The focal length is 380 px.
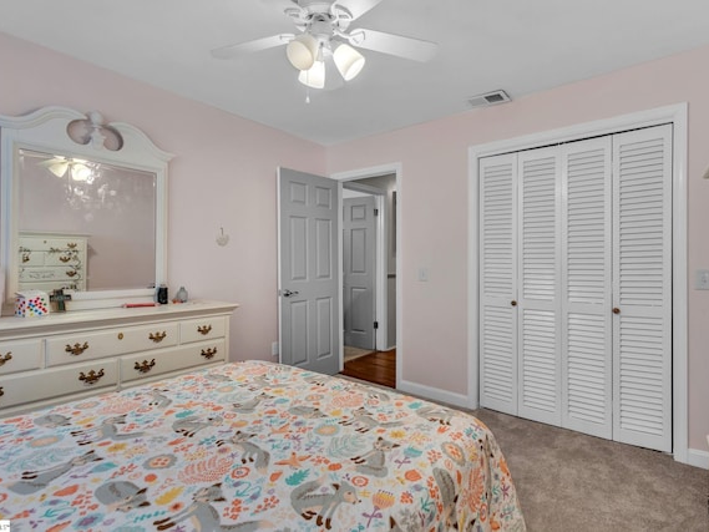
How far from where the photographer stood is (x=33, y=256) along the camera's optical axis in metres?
2.27

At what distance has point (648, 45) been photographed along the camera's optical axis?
2.07 m

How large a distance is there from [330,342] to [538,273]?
2149 mm

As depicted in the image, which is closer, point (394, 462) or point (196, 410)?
point (394, 462)

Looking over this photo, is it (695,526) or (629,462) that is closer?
(695,526)

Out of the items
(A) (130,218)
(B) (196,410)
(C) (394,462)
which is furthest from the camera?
(A) (130,218)

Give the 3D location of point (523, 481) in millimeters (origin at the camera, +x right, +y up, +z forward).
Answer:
(937, -1189, 2048)

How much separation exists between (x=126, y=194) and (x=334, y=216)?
6.19ft

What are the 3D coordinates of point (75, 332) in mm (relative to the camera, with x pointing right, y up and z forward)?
(-1477, -350, 2089)

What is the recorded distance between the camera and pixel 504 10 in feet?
5.97

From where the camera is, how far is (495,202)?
296 centimetres

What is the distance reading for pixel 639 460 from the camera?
7.23ft

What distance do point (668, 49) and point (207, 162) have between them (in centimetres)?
317

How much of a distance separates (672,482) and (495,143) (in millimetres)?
2406

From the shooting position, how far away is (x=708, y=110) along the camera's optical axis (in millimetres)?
2072

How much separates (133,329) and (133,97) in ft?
5.17

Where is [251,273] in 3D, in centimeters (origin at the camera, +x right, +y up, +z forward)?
(-91, -7, 340)

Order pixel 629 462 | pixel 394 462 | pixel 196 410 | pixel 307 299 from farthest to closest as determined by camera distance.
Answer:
1. pixel 307 299
2. pixel 629 462
3. pixel 196 410
4. pixel 394 462

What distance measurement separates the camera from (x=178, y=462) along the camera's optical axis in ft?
3.38

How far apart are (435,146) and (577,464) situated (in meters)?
2.54

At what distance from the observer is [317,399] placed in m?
1.48

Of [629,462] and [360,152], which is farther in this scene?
[360,152]

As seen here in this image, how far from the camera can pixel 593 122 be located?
2453 mm
